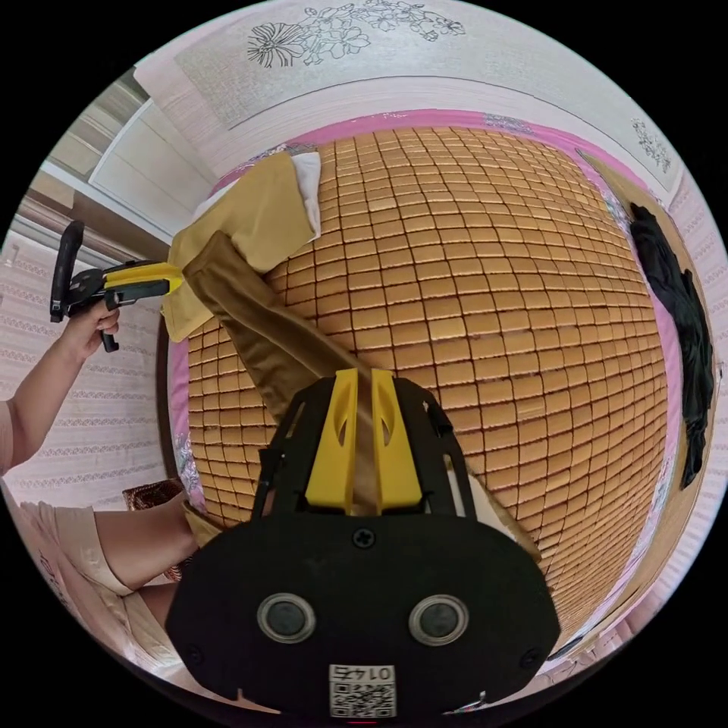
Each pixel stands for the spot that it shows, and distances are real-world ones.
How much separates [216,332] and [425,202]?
1.225 ft

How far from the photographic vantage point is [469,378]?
0.22 meters

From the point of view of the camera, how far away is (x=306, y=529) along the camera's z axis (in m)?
0.05

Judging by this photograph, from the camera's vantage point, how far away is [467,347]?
0.729 ft

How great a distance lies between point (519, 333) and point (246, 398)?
363mm

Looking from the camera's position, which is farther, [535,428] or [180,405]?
[180,405]

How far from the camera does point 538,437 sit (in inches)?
7.76

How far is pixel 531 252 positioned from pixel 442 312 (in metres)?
0.17

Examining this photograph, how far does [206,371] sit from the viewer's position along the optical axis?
0.28 m

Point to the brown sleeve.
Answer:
[265,326]

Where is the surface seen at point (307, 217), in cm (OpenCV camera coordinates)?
(-8.0, -21.9, 24.6)

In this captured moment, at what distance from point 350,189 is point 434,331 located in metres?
0.27

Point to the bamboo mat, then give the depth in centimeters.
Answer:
(485, 303), 22.0 centimeters

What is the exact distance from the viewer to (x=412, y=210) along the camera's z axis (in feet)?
0.80

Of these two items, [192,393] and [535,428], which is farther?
[192,393]

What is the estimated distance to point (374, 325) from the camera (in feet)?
0.80

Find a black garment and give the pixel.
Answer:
(679, 303)

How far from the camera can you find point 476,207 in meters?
0.23

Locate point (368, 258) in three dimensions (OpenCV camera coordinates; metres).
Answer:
(0.005, -0.148, 0.251)
